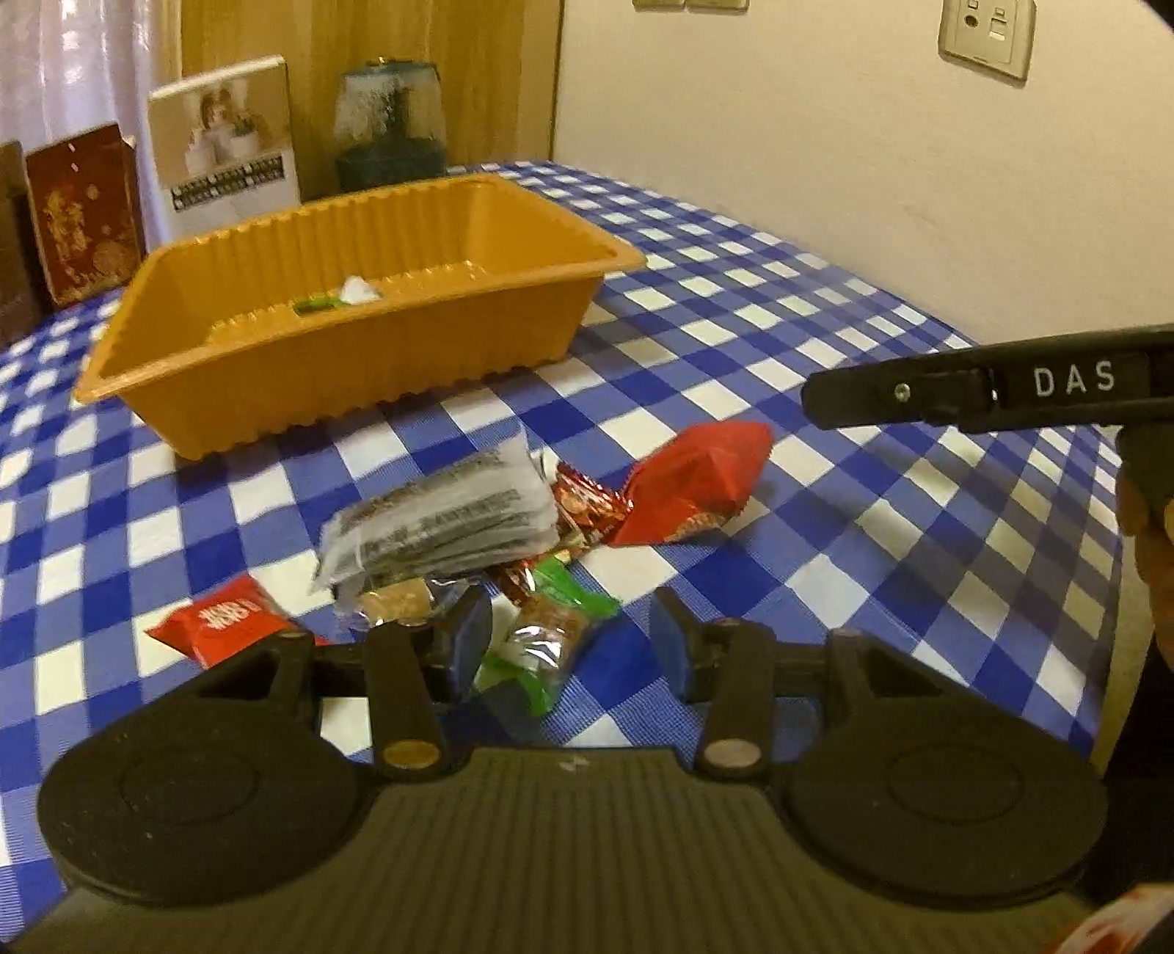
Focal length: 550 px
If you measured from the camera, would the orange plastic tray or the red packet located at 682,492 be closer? the red packet
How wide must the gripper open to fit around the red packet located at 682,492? around 34 mm
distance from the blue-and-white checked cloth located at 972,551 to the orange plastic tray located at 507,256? around 335 mm
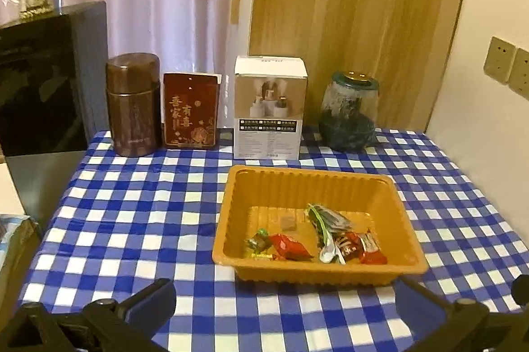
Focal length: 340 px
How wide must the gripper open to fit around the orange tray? around 272 mm
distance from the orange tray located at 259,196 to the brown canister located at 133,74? around 329 mm
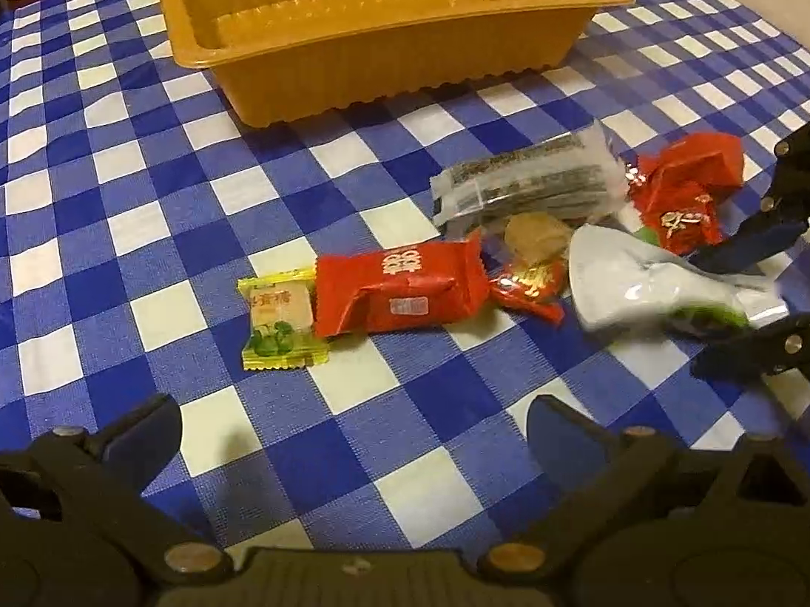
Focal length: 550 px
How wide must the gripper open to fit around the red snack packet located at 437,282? around 30 mm
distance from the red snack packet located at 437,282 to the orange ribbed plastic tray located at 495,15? around 169 mm
